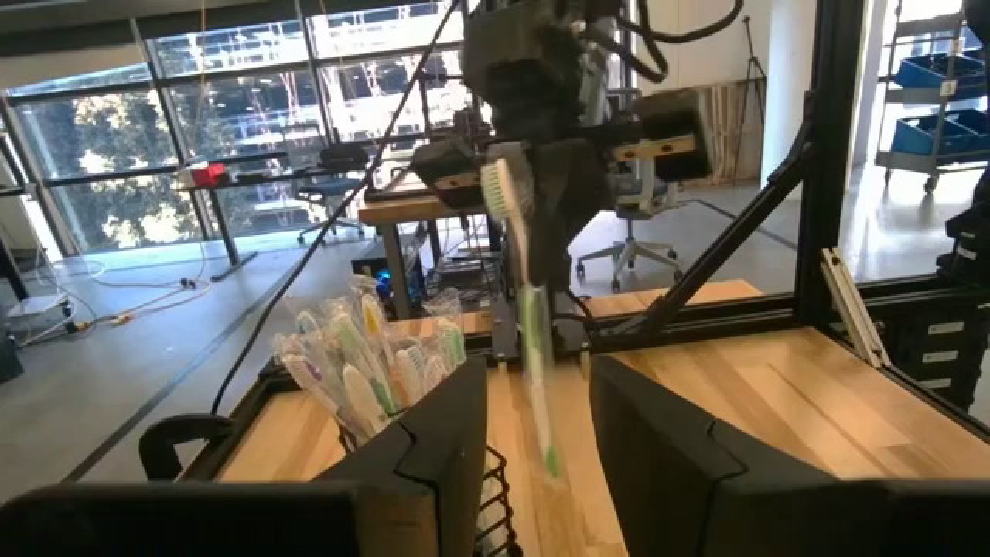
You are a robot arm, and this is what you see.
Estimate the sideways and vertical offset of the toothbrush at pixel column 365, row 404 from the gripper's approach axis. left by 0.098 m, down by 0.133 m
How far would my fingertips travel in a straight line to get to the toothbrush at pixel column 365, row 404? 0.249 m
